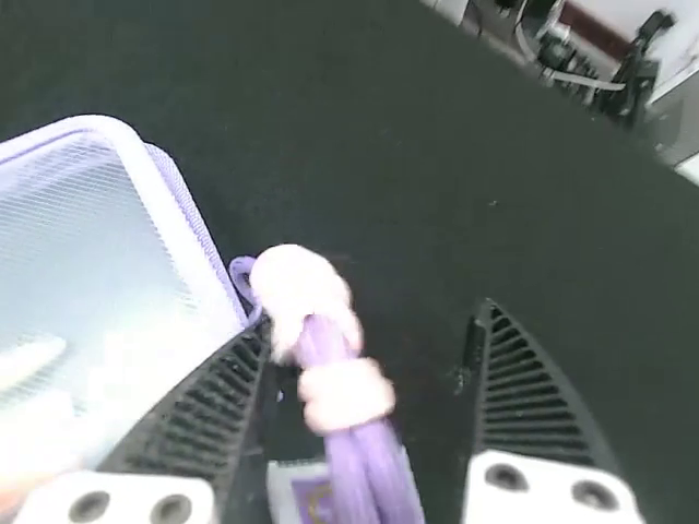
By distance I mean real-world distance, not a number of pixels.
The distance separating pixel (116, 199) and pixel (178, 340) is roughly 6.5cm.
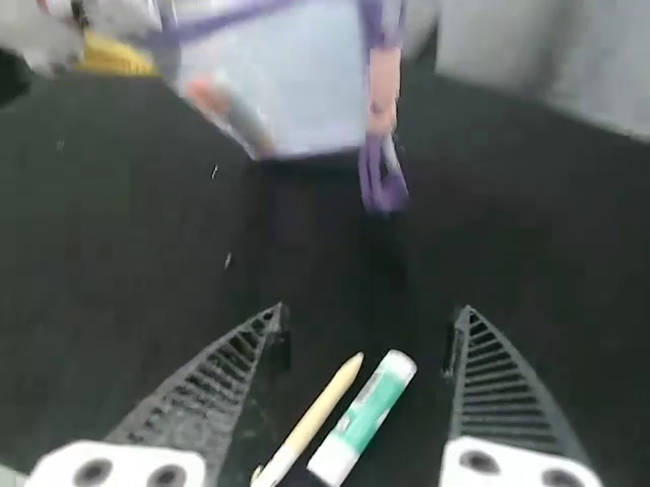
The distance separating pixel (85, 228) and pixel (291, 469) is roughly 25.5cm.
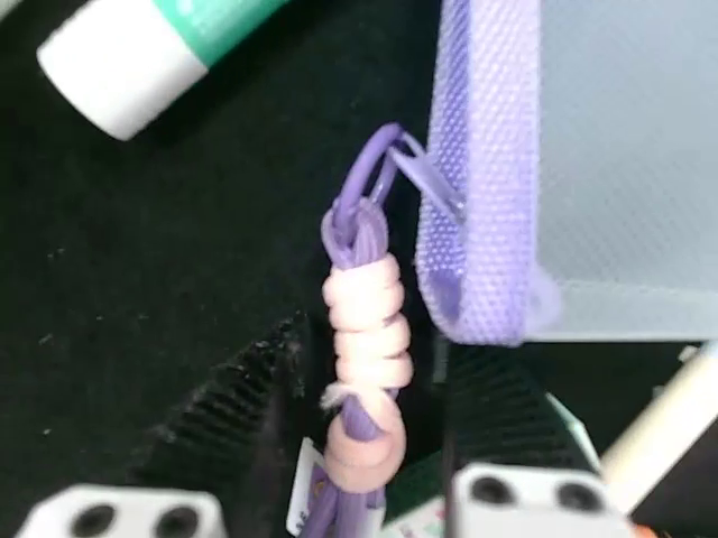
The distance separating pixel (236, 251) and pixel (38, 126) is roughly 4.8cm.
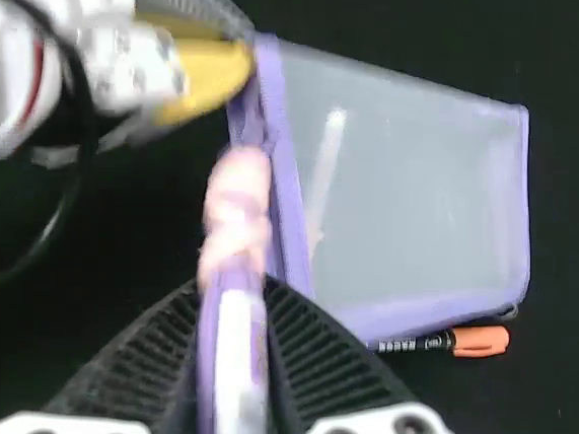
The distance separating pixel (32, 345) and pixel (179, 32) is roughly 15.6cm.
